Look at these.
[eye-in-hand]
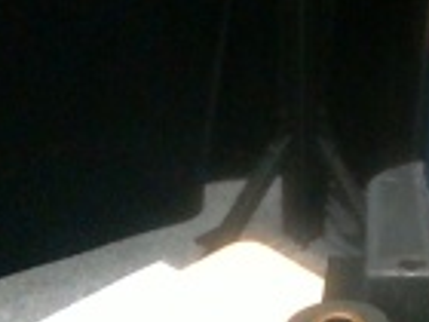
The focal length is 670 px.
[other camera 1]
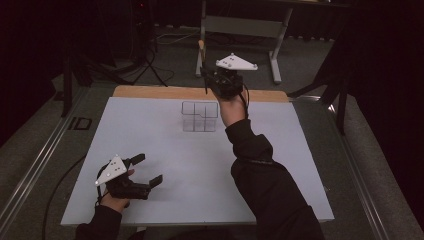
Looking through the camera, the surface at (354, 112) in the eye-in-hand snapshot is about 5.2 ft away.
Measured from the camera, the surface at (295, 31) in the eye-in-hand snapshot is 4.6 ft away.
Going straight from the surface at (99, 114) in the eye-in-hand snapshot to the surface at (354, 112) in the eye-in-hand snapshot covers 1.9 ft.
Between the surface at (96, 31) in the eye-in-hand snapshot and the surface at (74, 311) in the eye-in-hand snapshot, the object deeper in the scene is the surface at (96, 31) in the eye-in-hand snapshot.
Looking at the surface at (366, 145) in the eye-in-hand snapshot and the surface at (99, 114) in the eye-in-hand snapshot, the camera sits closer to the surface at (99, 114) in the eye-in-hand snapshot.
